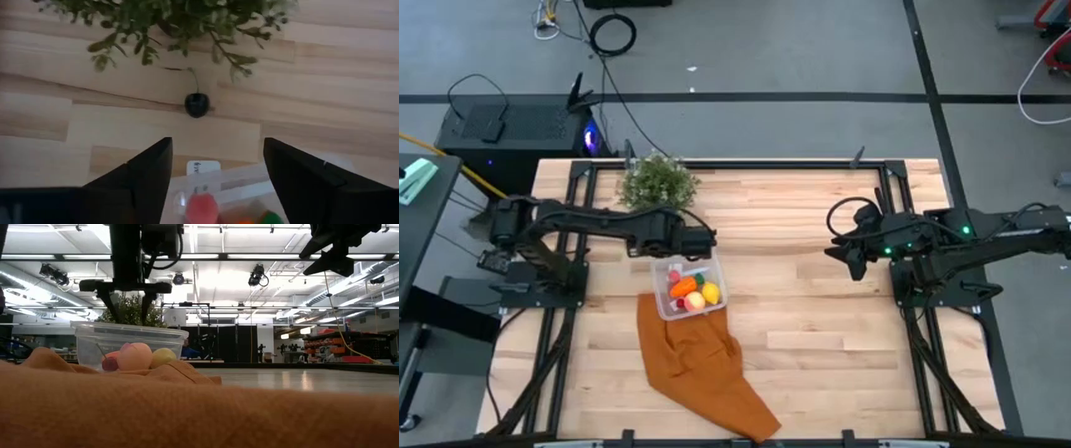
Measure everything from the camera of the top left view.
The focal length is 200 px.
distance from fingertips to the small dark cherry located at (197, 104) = 9.7 centimeters.
